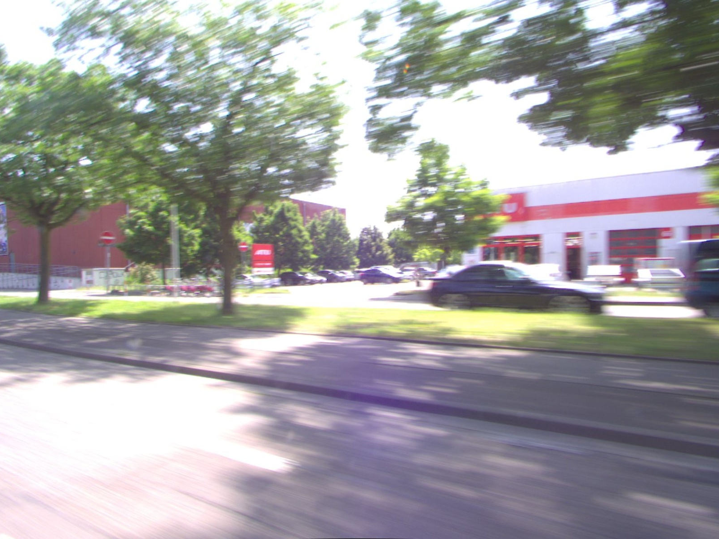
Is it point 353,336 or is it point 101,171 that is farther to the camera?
point 101,171

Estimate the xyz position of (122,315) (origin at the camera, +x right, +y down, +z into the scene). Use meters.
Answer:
(-7.71, 1.43, 14.30)

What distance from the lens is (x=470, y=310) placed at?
38.3 ft

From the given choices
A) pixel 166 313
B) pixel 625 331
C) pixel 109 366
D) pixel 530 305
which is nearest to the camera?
pixel 109 366

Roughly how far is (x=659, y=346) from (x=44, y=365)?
10.5 m

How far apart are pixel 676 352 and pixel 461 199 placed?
1410cm

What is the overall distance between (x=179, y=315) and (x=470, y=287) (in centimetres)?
872

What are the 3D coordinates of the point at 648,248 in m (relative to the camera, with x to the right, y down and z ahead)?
(19.03, -1.31, 29.23)

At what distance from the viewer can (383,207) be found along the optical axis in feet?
71.2

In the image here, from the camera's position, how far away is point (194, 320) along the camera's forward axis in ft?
40.2

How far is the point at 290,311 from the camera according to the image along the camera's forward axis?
13627mm

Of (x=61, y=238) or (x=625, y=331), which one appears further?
(x=61, y=238)

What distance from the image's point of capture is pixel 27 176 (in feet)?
62.3

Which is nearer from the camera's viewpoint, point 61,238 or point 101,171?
point 101,171

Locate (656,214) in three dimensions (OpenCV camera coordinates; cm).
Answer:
(1923, -342, 2880)

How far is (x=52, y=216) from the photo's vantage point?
19328 mm

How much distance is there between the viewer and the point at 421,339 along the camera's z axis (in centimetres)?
846

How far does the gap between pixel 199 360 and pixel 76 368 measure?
85.6 inches

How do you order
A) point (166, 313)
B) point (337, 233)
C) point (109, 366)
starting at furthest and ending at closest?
1. point (337, 233)
2. point (166, 313)
3. point (109, 366)

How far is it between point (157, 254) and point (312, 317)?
1032 inches

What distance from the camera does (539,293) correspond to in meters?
11.0

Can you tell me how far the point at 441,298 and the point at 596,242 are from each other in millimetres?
23033

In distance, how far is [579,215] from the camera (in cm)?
3112
